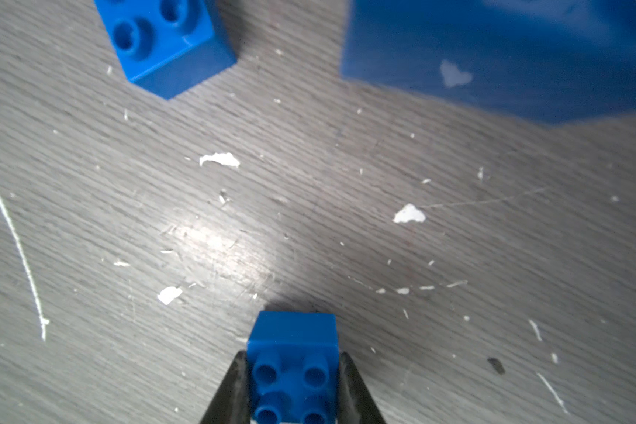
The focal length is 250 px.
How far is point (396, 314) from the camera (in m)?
0.099
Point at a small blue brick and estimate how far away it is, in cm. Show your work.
Pixel: (293, 342)
Opposite edges: (248, 370), (337, 373)
Size in the image = √((337 − 248)² + (373 − 370)²) = 89 px
Actual size ≈ 2.9 cm
Distance from the camera = focal length × actual size / size in the image = 250 × 2.9 / 89 = 8.1 cm
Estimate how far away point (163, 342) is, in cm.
11.3
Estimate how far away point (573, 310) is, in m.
0.091
